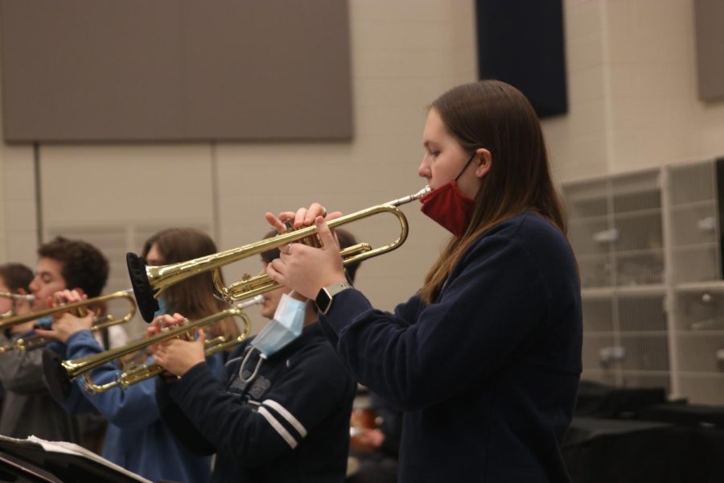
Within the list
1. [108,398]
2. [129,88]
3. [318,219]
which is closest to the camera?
[318,219]

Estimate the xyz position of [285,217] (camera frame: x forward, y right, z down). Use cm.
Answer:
(403, -16, -5)

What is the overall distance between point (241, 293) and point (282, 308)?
0.56 metres

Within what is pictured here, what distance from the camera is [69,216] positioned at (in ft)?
46.8

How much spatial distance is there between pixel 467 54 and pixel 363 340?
1231cm

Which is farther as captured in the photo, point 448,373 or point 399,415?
point 399,415

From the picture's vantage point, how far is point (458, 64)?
15656 millimetres

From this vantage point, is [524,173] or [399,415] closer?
[524,173]

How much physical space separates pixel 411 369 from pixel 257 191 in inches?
464

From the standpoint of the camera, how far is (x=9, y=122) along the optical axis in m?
14.0

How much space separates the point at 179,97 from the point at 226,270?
148cm

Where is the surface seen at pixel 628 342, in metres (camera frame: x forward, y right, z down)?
(12.35, 1.67, 0.63)

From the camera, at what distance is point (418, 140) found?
1550cm

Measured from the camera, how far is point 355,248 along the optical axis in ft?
14.6

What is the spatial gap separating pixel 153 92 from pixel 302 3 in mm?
1431

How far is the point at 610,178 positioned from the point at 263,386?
7.73m

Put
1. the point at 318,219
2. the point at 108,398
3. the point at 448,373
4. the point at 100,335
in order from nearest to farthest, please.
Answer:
the point at 448,373 < the point at 318,219 < the point at 108,398 < the point at 100,335

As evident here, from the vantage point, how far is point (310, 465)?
480 centimetres

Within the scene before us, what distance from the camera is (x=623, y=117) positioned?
44.0 feet

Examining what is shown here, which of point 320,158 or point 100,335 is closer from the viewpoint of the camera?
point 100,335

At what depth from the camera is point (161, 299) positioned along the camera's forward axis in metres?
6.07

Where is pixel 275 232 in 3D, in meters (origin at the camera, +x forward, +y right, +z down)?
(4.65, -0.20, -0.02)

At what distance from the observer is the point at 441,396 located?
3.20 m
